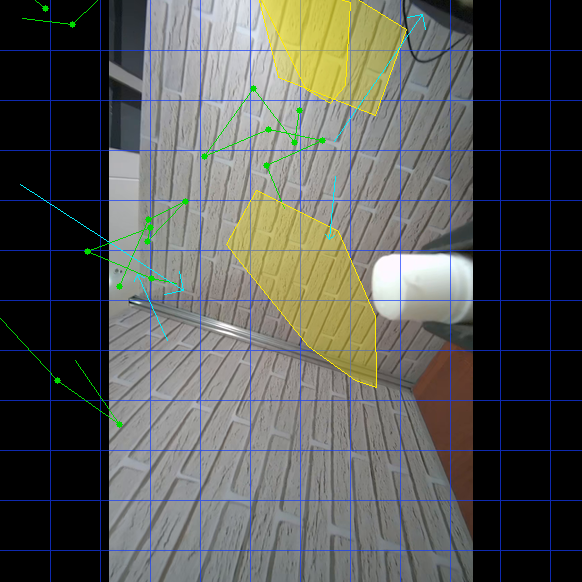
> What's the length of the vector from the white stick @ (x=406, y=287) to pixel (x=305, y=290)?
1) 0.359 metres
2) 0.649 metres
2
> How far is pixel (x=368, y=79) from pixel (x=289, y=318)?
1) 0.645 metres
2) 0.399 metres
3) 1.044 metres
1
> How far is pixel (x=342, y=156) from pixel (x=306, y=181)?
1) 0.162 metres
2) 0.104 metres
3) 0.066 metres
2
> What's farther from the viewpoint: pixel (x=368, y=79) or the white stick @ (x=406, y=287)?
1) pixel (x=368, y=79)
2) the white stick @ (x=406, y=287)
1
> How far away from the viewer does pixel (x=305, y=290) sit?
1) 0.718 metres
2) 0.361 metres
1
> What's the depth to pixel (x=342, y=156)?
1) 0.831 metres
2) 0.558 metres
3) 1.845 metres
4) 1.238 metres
2
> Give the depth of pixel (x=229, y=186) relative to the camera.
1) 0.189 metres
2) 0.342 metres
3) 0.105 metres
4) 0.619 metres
4
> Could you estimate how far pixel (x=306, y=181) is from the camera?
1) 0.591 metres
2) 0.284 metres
1
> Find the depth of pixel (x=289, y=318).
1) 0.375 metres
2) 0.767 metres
2
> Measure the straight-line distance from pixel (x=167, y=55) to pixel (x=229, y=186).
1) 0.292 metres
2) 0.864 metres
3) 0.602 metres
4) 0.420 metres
1
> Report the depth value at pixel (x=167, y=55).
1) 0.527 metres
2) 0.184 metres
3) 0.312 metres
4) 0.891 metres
1
